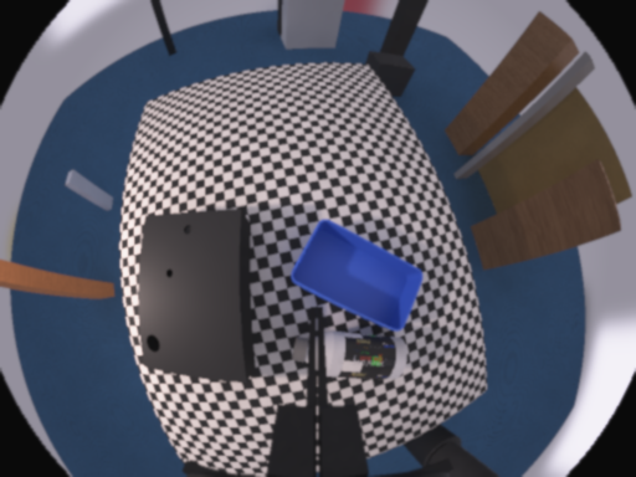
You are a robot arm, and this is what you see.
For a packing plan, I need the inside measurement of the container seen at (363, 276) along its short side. 81 mm
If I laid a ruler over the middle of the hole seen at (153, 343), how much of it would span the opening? 22 mm
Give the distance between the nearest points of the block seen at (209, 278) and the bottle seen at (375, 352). 51 mm
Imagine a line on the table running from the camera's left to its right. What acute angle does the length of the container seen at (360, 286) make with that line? 27°
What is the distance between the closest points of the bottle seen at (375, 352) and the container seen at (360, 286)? 9 mm
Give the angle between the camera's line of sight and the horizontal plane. 74°
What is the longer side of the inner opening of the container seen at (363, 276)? 149 mm
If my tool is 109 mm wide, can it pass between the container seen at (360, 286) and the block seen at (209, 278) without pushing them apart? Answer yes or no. no
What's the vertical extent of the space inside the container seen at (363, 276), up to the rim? 40 mm
